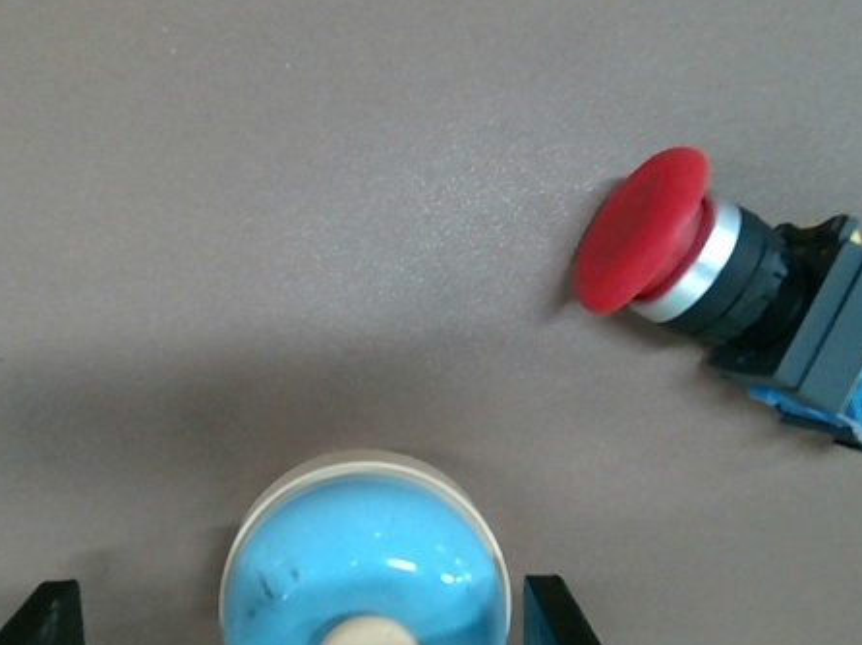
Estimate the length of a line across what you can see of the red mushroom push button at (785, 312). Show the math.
True span ≈ 3.9 cm
Opposite edges: (743, 385), (842, 215)
Apparent span = sqrt((842 - 743)^2 + (385 - 215)^2) = 197 px
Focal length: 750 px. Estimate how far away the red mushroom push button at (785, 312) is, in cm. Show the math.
Depth = focal length * true span / apparent span = 750 * 3.9 / 197 = 14.8 cm
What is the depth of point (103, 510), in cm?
17.2
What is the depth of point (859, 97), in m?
0.173
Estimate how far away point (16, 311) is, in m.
0.171
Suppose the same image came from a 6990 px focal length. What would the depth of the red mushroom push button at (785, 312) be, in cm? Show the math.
Depth = focal length * true span / apparent span = 6990 * 3.9 / 197 = 138.4 cm
